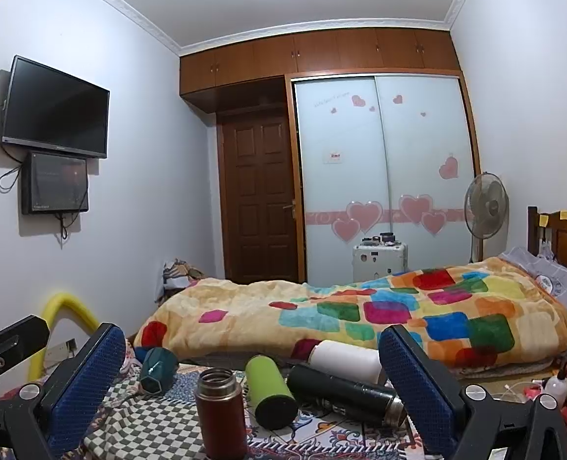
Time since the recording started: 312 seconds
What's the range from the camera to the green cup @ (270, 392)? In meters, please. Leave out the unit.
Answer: 0.40
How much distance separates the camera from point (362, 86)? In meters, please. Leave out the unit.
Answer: 2.29
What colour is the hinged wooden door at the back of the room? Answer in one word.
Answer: Brown
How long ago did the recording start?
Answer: 312 seconds ago
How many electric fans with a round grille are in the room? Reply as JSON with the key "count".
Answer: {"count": 1}
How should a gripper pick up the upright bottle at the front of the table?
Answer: Grip it around the middle of its body and keep it upright in case there is liquid inside.
